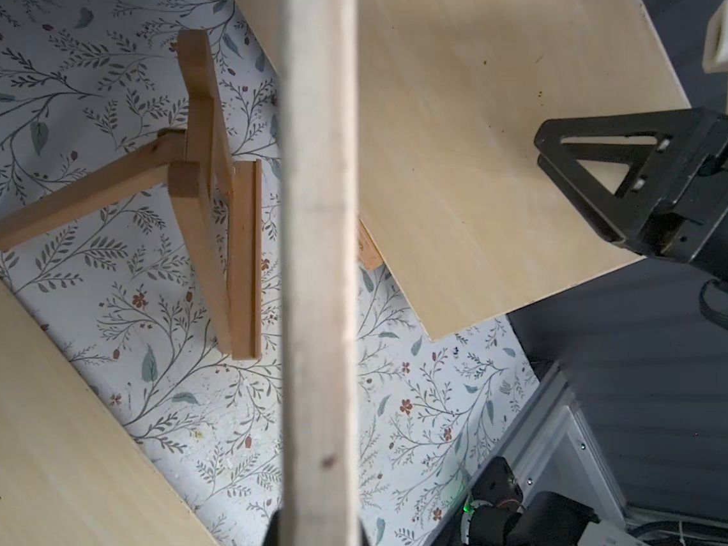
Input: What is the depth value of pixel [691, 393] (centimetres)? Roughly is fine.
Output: 66
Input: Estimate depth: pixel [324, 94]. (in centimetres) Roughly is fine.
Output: 5
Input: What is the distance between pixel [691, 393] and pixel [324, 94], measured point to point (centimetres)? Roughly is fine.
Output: 78
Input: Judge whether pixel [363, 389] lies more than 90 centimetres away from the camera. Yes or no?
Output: No.
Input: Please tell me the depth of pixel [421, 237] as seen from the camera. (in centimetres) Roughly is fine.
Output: 49
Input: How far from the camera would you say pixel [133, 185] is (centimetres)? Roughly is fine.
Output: 25
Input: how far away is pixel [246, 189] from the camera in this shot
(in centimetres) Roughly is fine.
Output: 42
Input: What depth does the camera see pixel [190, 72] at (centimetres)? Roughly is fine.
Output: 22
